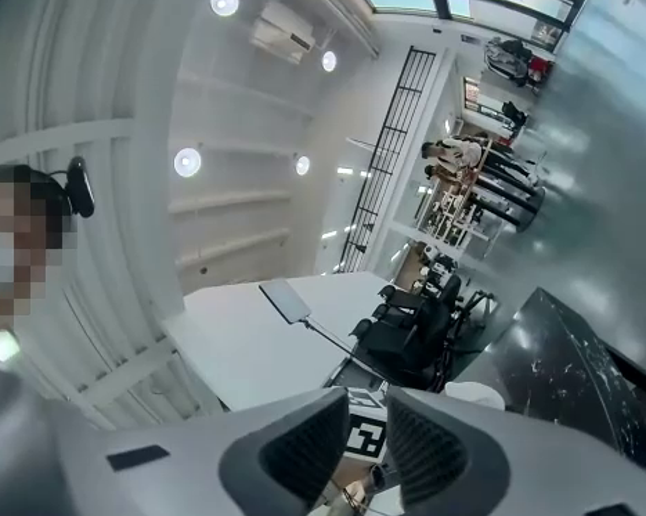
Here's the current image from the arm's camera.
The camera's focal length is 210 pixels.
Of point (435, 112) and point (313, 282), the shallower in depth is point (313, 282).
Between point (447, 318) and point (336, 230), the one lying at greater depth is point (336, 230).
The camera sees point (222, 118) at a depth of 15.4 ft.
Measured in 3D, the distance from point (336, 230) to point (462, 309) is 20.7 ft.
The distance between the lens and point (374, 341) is 6.3 ft.
